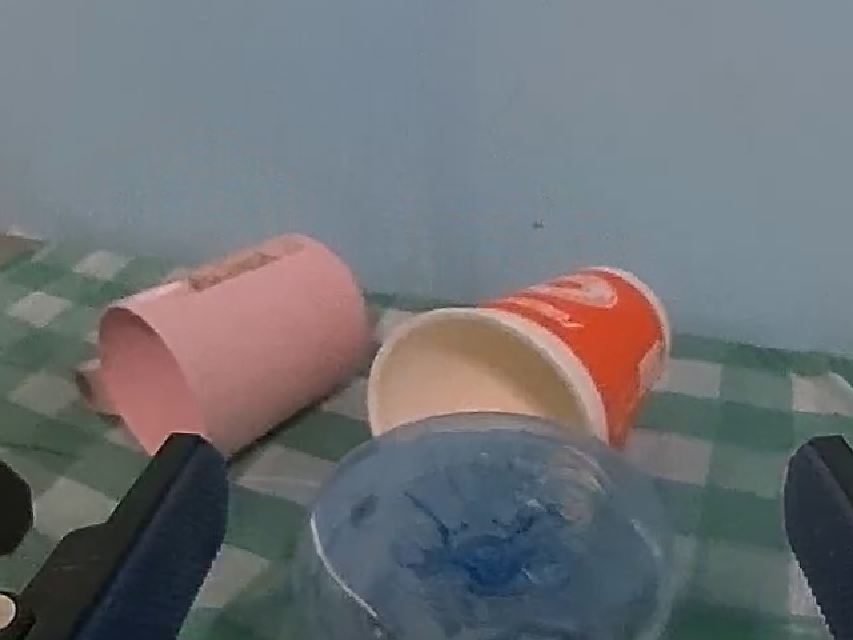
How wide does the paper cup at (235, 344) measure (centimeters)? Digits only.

6.7

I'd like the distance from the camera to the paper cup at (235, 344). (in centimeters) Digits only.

28.7

